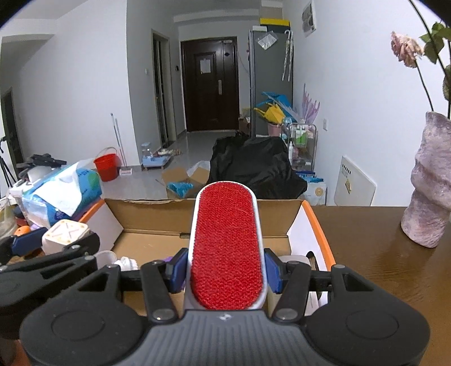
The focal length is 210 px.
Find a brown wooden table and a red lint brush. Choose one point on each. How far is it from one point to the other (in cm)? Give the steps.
Brown wooden table: at (380, 267), depth ~ 25.0 cm
Red lint brush: at (227, 248), depth ~ 13.1 cm
Difference across the image ~ 24.9 cm
Depth difference = 25.0 - 13.1 = 11.9 cm
Distance = sqrt(difference across the image**2 + depth difference**2) = sqrt(24.9**2 + 11.9**2) = 27.6 cm
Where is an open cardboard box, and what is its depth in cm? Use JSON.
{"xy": [282, 222], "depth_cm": 31.2}
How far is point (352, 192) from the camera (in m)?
1.05
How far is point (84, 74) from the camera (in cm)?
187.1
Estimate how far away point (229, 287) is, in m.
0.11
